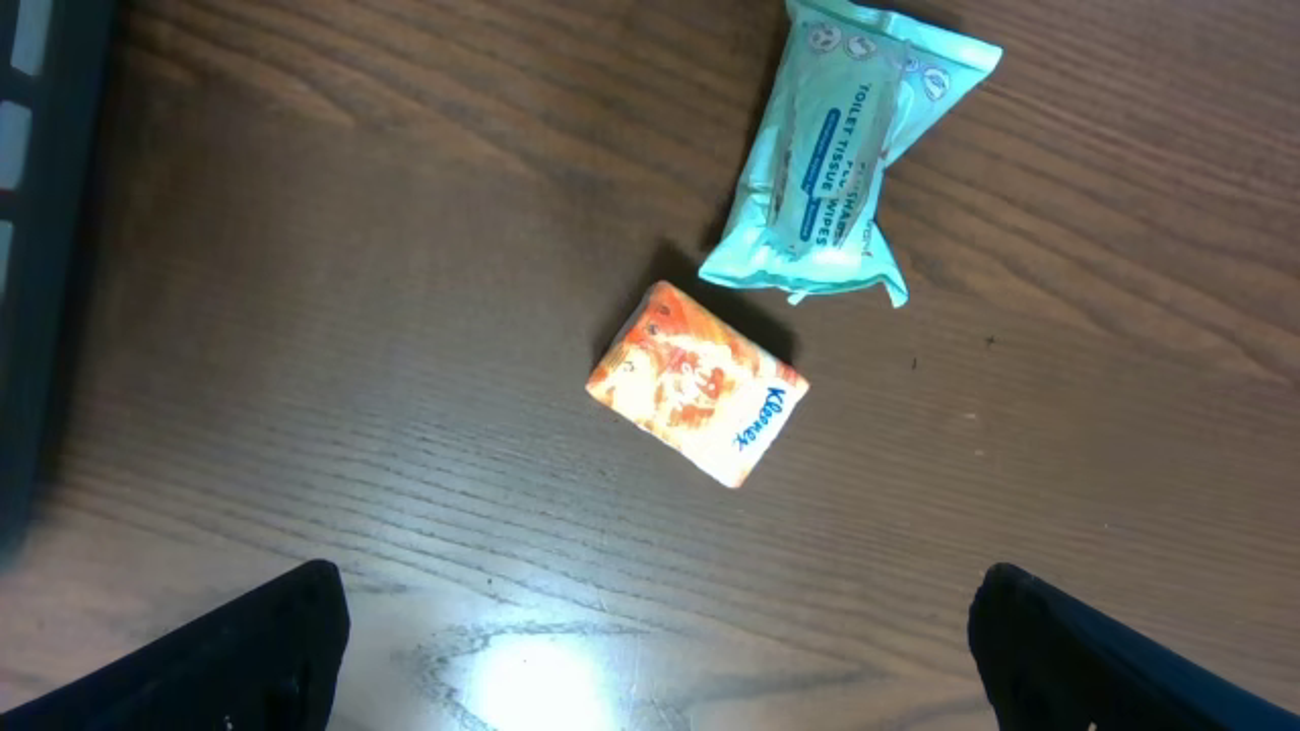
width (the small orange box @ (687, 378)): 0.050 metres.
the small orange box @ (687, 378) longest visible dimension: 0.073 metres.
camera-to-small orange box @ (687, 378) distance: 0.256 metres.
